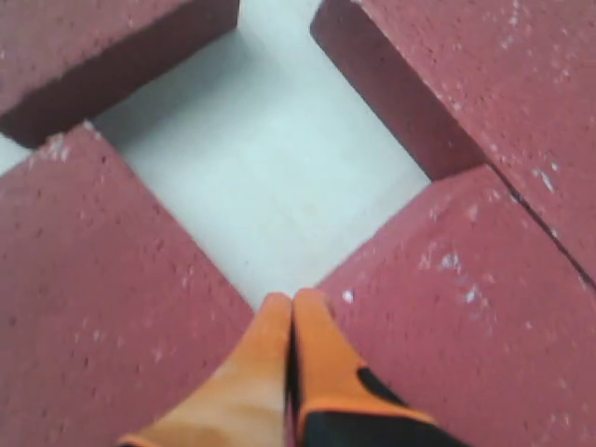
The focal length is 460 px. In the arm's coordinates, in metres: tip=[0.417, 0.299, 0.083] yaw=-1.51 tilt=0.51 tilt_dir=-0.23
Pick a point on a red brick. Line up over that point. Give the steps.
Red brick: at (75, 56)
Going straight down, the gripper lands at: (257, 296)
Offset right in the picture ≈ -0.075 m
Offset up in the picture ≈ 0.092 m
Picture right, in the arm's axes = (cos(yaw), sin(yaw)) = (cos(-1.51), sin(-1.51)) = (0.061, -0.998)
Picture up, in the arm's axes = (-sin(yaw), cos(yaw)) = (0.998, 0.061)
Move = offset right × picture right + offset up × picture up = -0.075 × (0.061, -0.998) + 0.092 × (0.998, 0.061) = (0.087, 0.080) m
Goal = tip + move = (0.417, 0.299) + (0.087, 0.080) = (0.504, 0.379) m
Length of the move = √(0.087² + 0.080²) = 0.118 m
Lined up before moving (within 0.02 m)? 0.118 ≥ 0.02, so no
